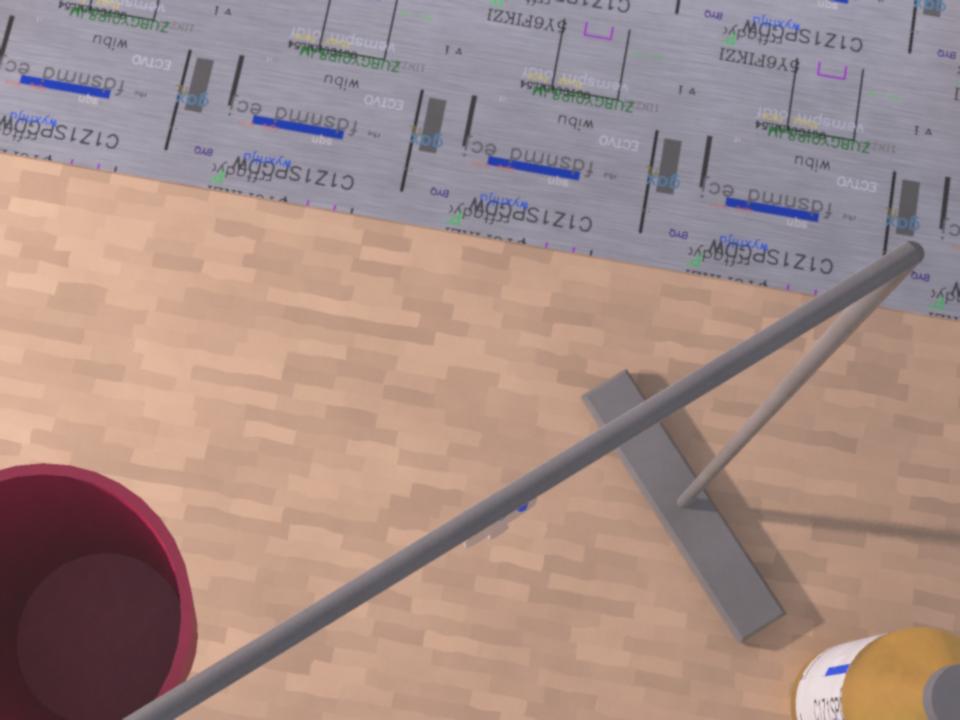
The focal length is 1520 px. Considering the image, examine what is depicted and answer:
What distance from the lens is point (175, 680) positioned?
1.266 ft

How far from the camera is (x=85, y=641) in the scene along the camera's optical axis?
0.46 metres

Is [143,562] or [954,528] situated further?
[954,528]

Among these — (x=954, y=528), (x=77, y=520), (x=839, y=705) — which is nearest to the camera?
(x=77, y=520)

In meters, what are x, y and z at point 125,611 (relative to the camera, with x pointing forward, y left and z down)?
(0.462, 0.107, 0.076)

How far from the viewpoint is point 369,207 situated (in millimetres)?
1646

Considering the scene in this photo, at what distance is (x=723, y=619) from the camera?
0.83 m

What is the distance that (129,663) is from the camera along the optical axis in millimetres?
459

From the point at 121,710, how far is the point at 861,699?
36.4 centimetres

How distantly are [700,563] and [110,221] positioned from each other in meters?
0.39

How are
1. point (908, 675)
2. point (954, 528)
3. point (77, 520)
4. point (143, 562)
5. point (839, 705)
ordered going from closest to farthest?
1. point (77, 520)
2. point (143, 562)
3. point (908, 675)
4. point (839, 705)
5. point (954, 528)

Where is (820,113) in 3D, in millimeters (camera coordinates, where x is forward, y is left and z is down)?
(1675, -374, -271)

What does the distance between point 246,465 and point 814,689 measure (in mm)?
328

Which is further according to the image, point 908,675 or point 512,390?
point 512,390

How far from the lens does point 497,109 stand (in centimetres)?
167.4

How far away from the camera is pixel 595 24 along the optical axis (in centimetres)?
169.9

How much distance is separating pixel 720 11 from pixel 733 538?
3.304ft

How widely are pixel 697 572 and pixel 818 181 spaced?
91.9 cm

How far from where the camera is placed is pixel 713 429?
0.86 meters

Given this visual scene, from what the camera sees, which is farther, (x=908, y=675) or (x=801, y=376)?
(x=908, y=675)

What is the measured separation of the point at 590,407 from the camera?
85.0 centimetres

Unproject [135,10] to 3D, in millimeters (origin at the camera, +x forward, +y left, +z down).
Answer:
(1700, 384, -390)

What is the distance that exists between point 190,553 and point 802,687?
337mm
